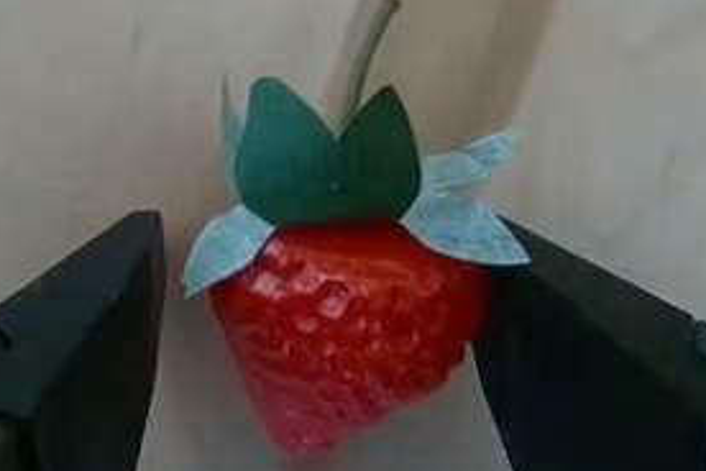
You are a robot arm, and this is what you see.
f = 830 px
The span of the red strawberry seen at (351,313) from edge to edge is 2.7 cm.
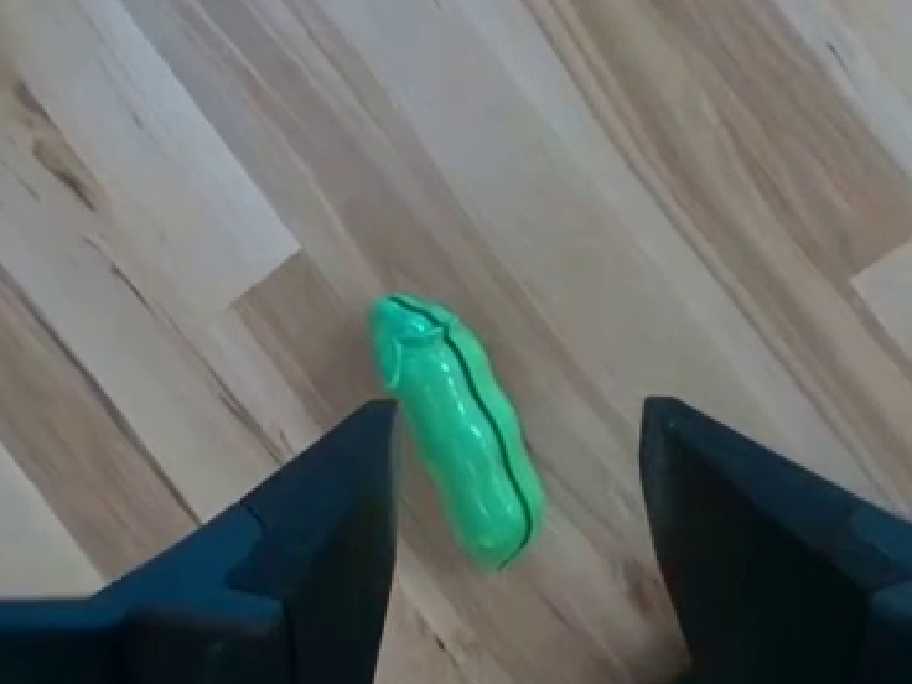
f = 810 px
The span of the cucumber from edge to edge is 3.1 cm.
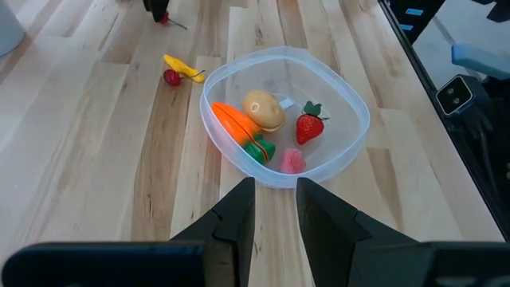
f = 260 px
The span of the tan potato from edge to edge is 3.7 cm.
